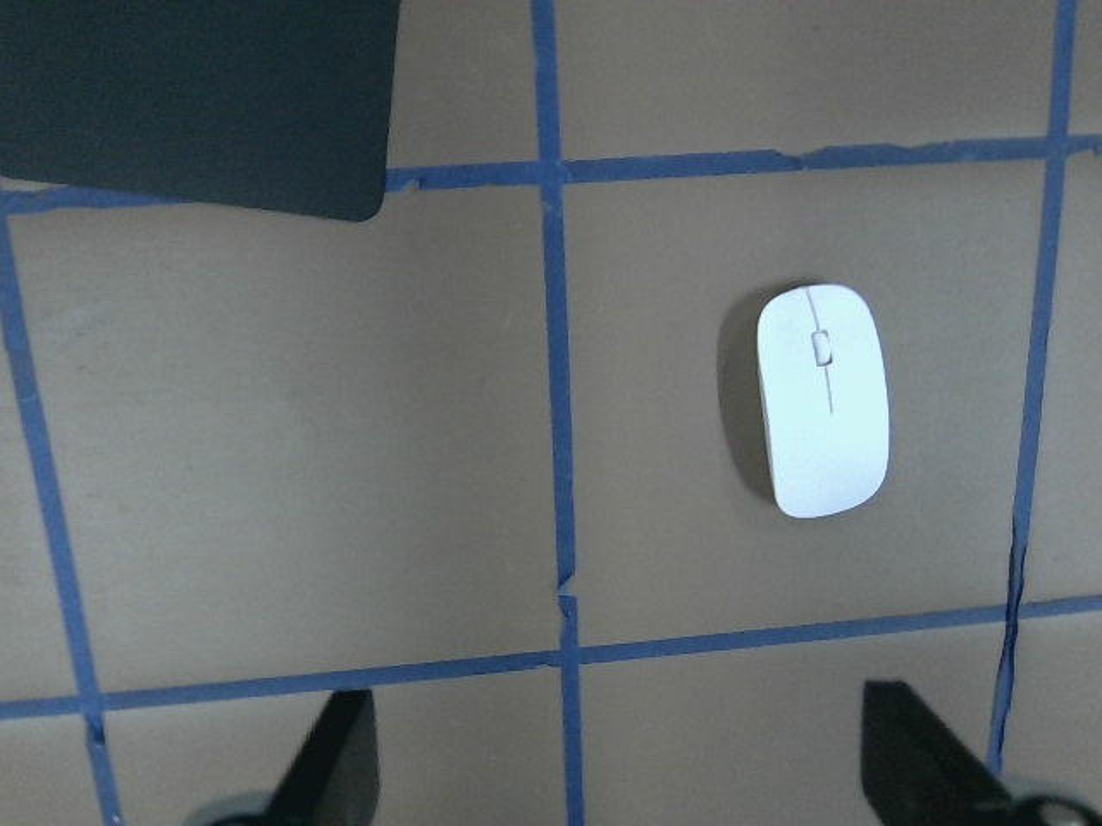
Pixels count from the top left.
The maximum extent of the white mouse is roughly four inches.
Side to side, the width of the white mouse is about two inches.
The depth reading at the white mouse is fourteen inches.
